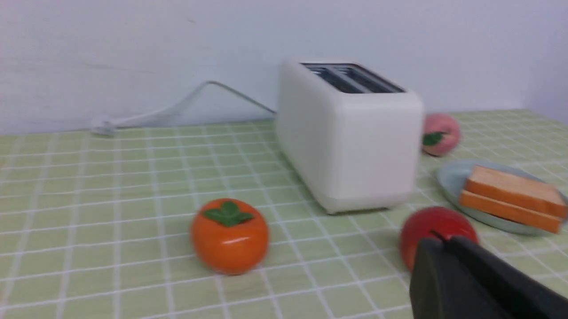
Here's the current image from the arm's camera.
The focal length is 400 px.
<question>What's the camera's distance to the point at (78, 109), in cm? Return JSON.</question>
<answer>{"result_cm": 70.4}</answer>
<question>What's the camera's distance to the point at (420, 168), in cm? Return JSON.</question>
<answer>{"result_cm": 66.3}</answer>
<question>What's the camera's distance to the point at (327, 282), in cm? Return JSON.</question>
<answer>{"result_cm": 41.4}</answer>
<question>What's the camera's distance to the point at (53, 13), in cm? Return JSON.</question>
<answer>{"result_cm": 62.5}</answer>
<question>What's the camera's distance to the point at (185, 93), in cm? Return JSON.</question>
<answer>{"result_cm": 75.7}</answer>
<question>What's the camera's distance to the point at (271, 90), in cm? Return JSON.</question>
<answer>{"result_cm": 81.4}</answer>
